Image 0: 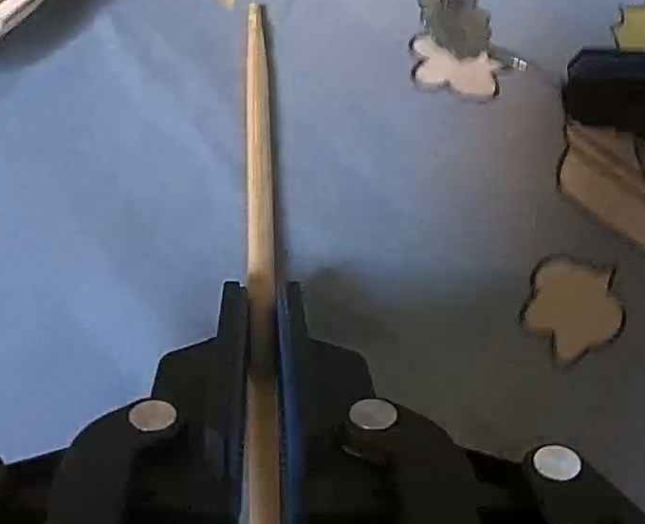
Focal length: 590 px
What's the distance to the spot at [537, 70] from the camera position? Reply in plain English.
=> I'd say 17.0 cm.
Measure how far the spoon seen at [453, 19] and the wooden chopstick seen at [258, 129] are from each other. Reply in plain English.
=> It comes to 7.8 cm.
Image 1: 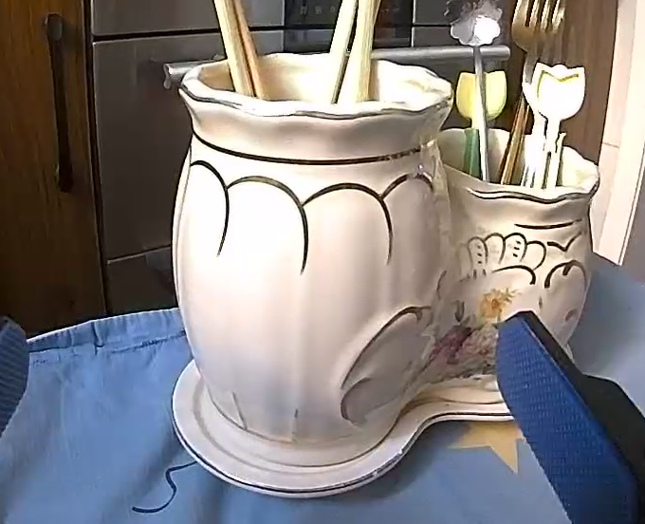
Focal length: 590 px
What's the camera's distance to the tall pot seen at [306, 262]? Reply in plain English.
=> Somewhere near 15.9 cm.
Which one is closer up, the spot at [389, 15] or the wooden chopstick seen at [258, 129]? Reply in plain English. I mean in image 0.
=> The wooden chopstick seen at [258, 129], I think.
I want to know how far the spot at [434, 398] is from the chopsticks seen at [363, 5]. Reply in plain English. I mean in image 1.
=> It's about 15.9 cm.
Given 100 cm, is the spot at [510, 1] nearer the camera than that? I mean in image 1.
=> yes
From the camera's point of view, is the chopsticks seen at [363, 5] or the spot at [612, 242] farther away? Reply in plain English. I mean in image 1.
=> The spot at [612, 242], I'd say.
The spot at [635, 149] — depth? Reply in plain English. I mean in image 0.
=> Maybe 16.4 cm.
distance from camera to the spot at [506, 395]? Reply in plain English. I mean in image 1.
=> Depth: 11.8 cm.
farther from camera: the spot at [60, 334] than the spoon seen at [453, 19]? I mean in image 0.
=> no
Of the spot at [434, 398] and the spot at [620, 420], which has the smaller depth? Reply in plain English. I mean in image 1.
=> The spot at [620, 420] is closer to the camera.
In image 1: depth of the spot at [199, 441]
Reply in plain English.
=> It's about 21.2 cm away.
